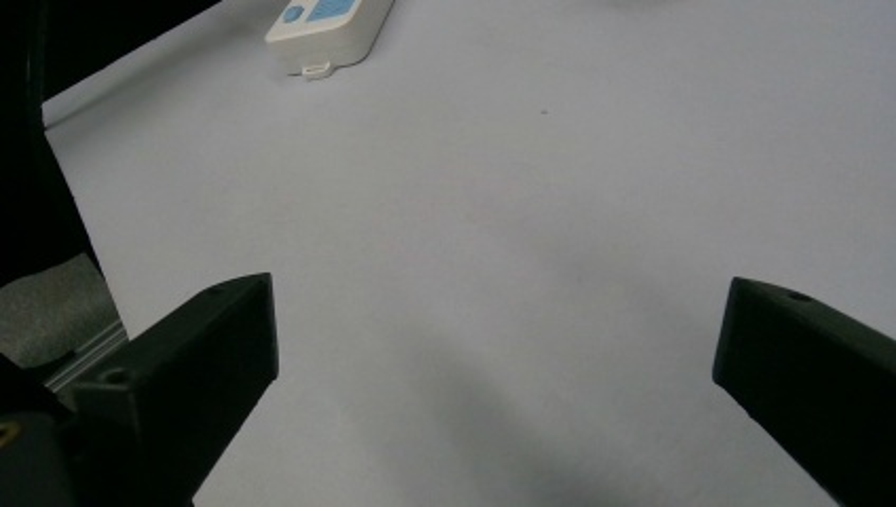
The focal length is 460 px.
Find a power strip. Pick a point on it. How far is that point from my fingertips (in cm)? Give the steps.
Where the fingertips would meet: pixel (483, 288), depth ≈ 11.2 cm
Power strip: pixel (326, 26), depth ≈ 30.0 cm
Forward = object depth - fingertip depth = 30.0 - 11.2 = 18.8 cm
Right of the fingertips ≈ -8.8 cm
Down from the fingertips ≈ -15.9 cm
Total distance = √(forward² + right² + down²) = √(18.8² + (-8.8)² + (-15.9)²) = 26.1 cm
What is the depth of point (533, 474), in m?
0.14
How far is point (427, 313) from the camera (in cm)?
18.0
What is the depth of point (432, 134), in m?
0.25
